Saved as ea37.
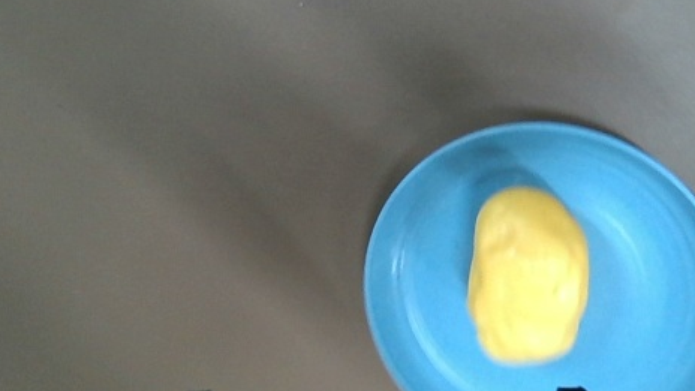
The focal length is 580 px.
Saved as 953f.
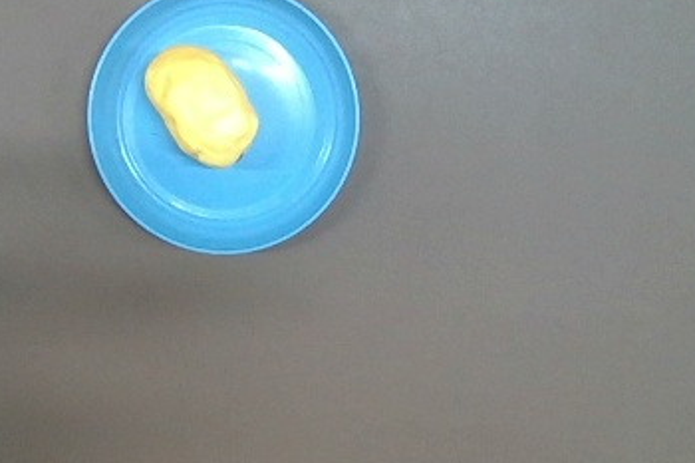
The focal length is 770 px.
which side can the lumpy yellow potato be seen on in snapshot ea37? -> right
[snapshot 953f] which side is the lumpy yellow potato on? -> left
